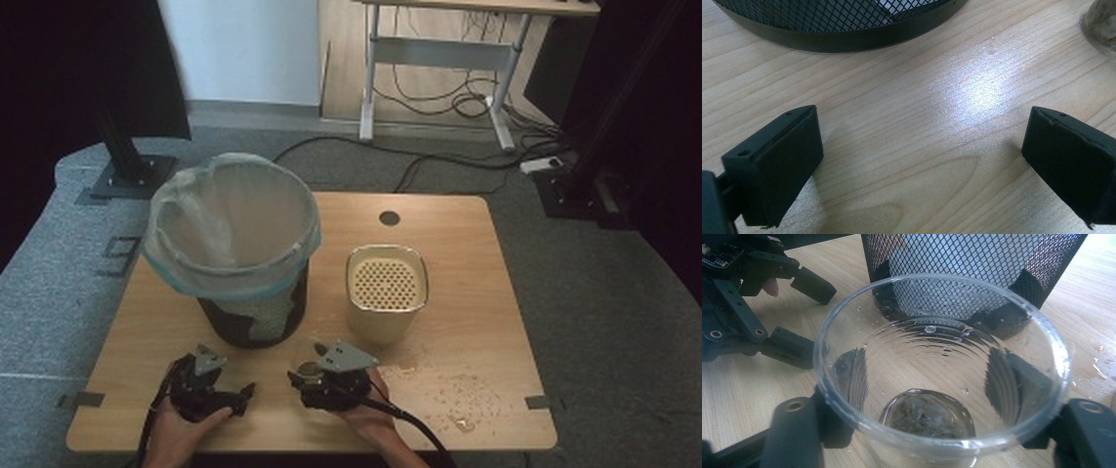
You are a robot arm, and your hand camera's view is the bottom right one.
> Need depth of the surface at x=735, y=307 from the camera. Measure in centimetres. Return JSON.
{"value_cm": 13.4}
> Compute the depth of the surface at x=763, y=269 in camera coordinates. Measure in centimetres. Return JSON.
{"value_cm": 17.9}
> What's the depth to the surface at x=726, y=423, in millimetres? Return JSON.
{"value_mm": 140}
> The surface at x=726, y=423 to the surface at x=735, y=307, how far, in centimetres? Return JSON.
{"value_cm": 7.7}
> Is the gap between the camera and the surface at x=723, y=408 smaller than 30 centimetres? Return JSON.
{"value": true}
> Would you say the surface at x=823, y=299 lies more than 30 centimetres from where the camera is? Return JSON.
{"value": false}
